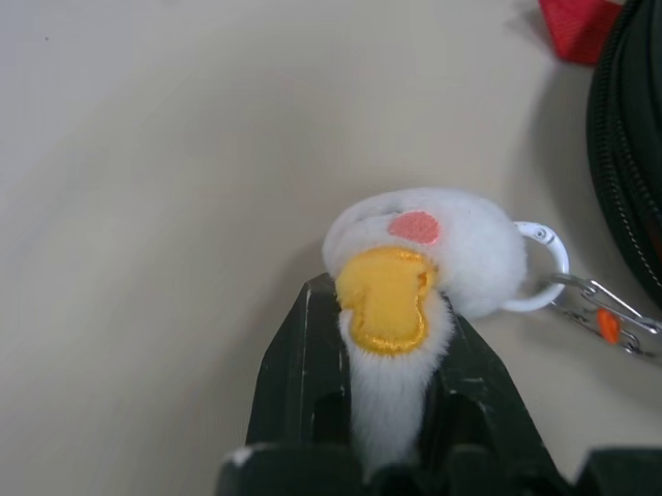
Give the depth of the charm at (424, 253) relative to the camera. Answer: 73 millimetres
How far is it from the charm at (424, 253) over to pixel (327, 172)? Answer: 54 millimetres
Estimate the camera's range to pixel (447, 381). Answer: 60 millimetres
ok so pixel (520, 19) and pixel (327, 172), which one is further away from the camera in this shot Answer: Pixel (520, 19)
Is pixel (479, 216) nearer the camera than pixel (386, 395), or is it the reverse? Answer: Pixel (386, 395)
